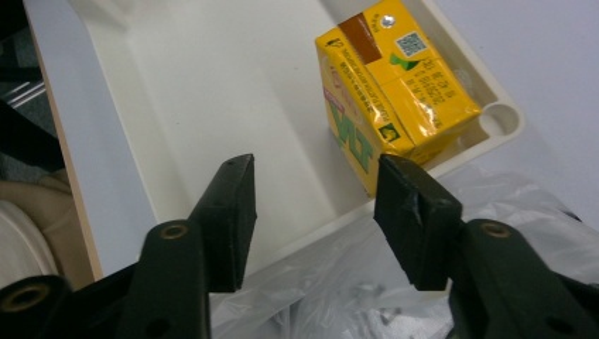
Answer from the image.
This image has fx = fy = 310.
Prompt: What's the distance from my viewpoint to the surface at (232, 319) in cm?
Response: 14.6 centimetres

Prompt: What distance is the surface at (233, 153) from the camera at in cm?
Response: 24.1 centimetres

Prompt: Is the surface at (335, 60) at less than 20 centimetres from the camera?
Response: yes

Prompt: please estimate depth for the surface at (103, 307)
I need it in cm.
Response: 6.3 centimetres

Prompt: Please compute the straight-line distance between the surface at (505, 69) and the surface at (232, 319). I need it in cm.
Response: 24.4 centimetres

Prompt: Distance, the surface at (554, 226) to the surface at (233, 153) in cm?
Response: 19.8 centimetres

